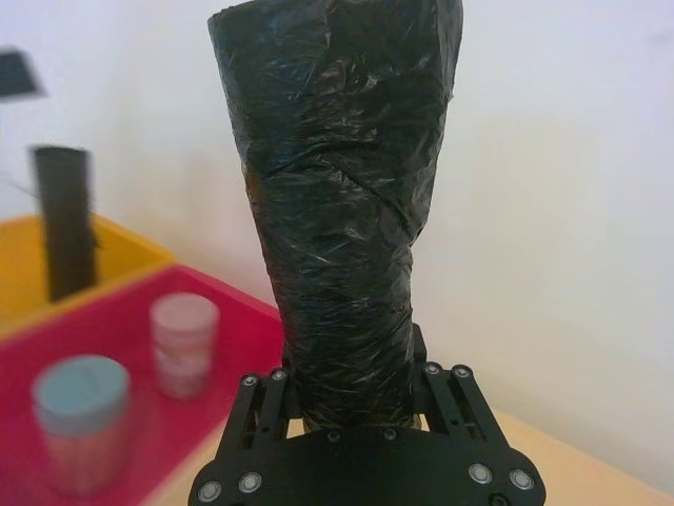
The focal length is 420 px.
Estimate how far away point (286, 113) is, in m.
0.09
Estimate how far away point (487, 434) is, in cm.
12.1
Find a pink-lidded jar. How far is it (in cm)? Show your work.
Pixel: (185, 318)
Endpoints: (184, 293), (184, 399)
Size in the image = 399 - 293 = 106 px
Physical size ≈ 9.2 cm
Distance = focal length · physical size / size in the image = 420 · 9.2 / 106 = 36.5 cm
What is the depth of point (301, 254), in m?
0.10
